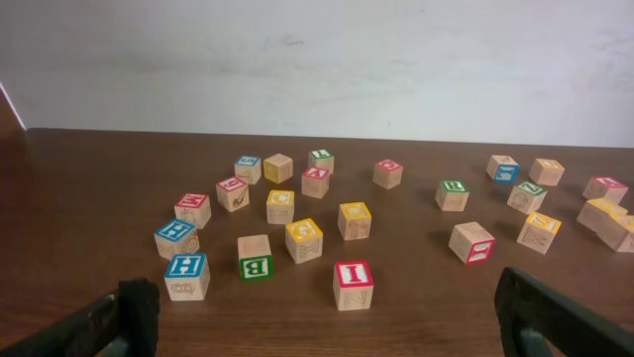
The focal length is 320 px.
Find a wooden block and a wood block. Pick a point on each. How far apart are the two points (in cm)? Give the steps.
Wooden block: pixel (355, 217), depth: about 35.9 cm
Wood block: pixel (472, 242), depth: about 33.1 cm
Offset across the image: about 12.0 cm
Depth offset = 35.9 - 33.1 = 2.8 cm
Straight-line distance = sqrt(offset across the image^2 + depth offset^2) = sqrt(12.0^2 + 2.8^2) = 12.3 cm
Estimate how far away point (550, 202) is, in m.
0.456
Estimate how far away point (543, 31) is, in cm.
52.6
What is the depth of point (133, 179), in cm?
46.9
